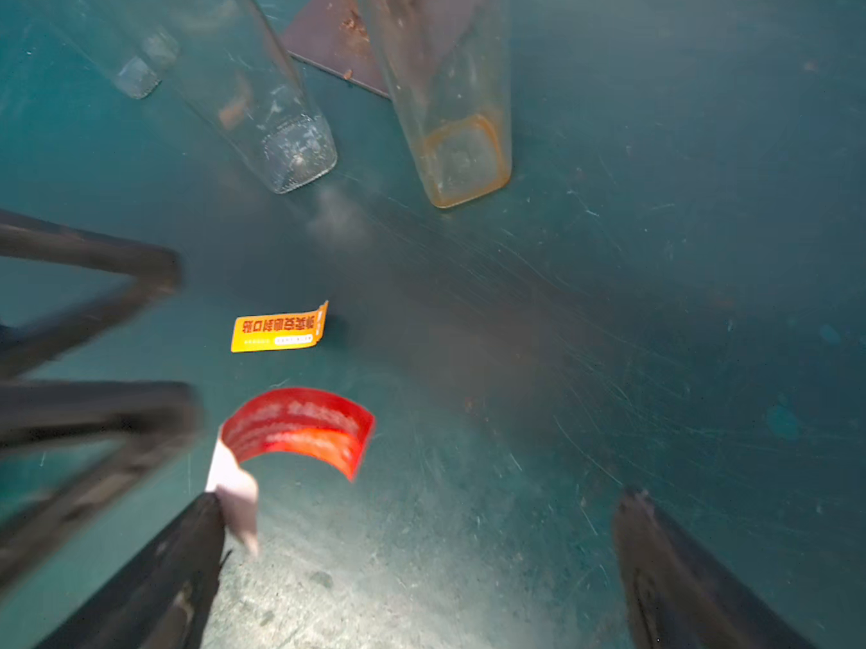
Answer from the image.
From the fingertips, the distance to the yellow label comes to 0.190 metres.
